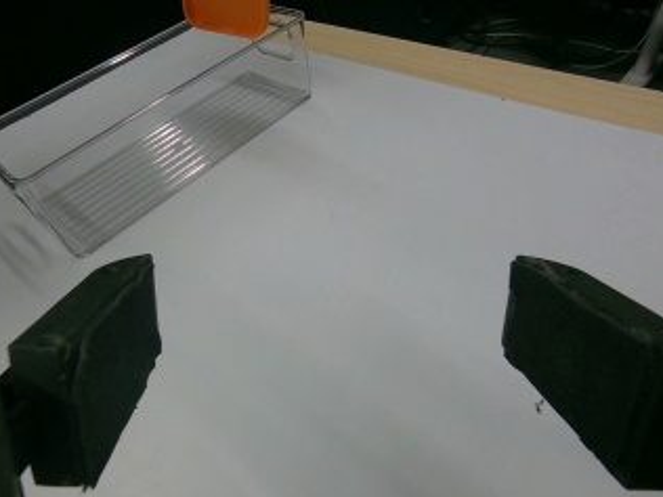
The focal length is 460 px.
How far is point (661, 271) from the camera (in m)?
0.242
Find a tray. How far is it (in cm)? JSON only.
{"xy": [95, 152], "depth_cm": 29.6}
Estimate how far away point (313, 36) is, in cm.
54.6
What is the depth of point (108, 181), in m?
0.373
